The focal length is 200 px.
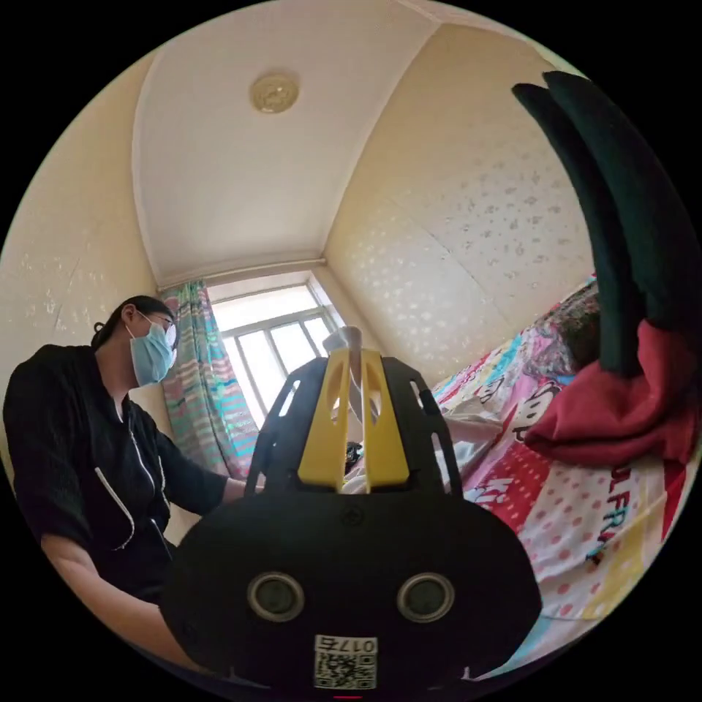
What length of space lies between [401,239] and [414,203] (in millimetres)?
360

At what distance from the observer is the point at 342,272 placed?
2.563 m

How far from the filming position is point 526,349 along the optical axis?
74.6 centimetres

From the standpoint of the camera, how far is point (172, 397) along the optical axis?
4.301ft

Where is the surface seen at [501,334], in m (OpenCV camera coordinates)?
(1.101, -0.181, 1.268)

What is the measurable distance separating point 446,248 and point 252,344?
2.084m

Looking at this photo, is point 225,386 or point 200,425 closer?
point 200,425

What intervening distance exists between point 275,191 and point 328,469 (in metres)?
2.610

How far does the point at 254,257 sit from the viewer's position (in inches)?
91.94

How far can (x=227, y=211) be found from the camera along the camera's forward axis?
5.284 ft

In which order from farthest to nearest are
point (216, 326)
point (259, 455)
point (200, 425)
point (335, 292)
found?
point (335, 292)
point (216, 326)
point (200, 425)
point (259, 455)

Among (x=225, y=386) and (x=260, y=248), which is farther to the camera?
(x=260, y=248)

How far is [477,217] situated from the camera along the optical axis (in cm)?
107.6

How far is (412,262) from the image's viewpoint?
1702 millimetres

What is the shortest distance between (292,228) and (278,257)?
44.5 centimetres

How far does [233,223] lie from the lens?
69.72 inches

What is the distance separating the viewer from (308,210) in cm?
212.7

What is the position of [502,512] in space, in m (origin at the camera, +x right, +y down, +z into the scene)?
(0.152, 0.153, 0.137)

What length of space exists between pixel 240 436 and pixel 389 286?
193.6cm

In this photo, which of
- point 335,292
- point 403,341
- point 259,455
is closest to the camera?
point 259,455

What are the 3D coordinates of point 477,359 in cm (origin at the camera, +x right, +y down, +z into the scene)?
(102.9, 0.2, 149.9)

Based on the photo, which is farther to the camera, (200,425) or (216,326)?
(216,326)

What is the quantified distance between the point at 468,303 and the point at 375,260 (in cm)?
110.0
